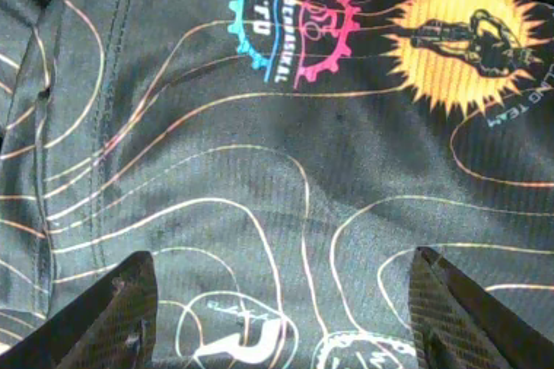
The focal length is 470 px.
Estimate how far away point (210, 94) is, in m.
0.144
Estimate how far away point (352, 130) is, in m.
0.134
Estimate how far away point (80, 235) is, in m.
0.162
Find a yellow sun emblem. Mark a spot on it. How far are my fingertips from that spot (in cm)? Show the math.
Where the fingertips would meet: at (279, 288), depth ≈ 9.5 cm
Yellow sun emblem: at (464, 38), depth ≈ 12.3 cm
Forward = object depth - fingertip depth = 12.3 - 9.5 = 2.8 cm
Right of the fingertips ≈ 4.8 cm
Down from the fingertips ≈ -5.5 cm
Total distance = √(forward² + right² + down²) = √(2.8² + 4.8² + (-5.5)²) = 7.8 cm
